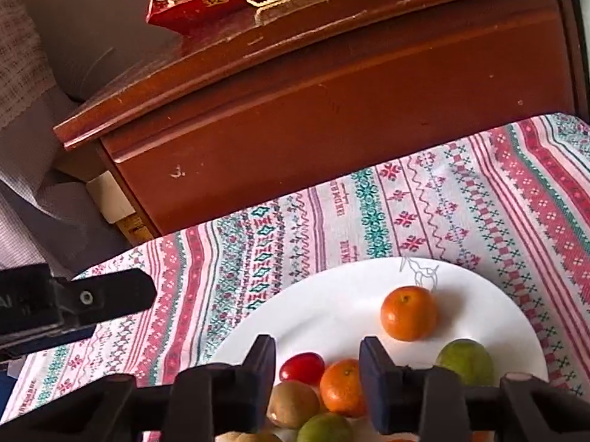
In standard image coordinates, is the x value of the small orange at x=408, y=312 greater than half the image width?
(A) no (B) yes
B
The arm must reach the red tomato at x=307, y=367, starting from the small orange at x=408, y=312; which direction across the image is that, right or left?
(A) right (B) left
B
